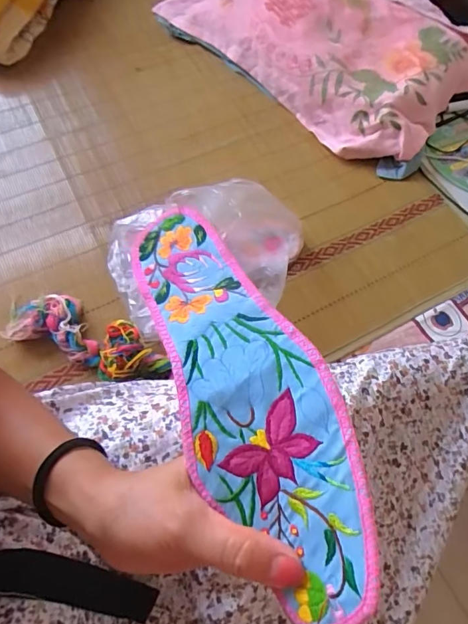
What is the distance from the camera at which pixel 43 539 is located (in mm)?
362

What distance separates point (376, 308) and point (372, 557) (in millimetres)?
482

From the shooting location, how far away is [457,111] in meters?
0.779

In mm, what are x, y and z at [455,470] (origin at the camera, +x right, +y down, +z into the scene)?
(270, 192, 511)

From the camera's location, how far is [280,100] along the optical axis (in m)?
0.797

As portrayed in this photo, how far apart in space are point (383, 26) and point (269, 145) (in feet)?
0.936

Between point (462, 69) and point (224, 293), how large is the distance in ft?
2.456

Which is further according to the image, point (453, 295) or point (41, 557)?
point (453, 295)

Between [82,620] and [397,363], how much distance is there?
1.303ft

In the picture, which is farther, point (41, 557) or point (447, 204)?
point (447, 204)

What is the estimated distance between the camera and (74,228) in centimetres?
71.0

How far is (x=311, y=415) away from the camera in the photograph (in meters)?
0.211

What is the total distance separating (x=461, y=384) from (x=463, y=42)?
604 mm

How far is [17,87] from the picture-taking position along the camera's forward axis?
87.3 centimetres

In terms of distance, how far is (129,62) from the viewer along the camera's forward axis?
86.8 cm

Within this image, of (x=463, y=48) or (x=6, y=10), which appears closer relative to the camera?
(x=463, y=48)

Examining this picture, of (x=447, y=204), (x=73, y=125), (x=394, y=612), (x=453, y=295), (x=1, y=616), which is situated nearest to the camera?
(x=1, y=616)

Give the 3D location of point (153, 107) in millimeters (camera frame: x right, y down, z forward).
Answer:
(-138, -360, 817)

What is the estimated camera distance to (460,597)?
3.289 ft

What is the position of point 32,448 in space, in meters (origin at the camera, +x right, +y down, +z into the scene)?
(-0.119, 0.082, 0.278)

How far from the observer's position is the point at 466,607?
0.994 m

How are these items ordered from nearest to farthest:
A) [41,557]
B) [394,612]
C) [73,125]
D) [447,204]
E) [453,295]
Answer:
[41,557] → [394,612] → [453,295] → [447,204] → [73,125]

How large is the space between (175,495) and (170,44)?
88.1cm
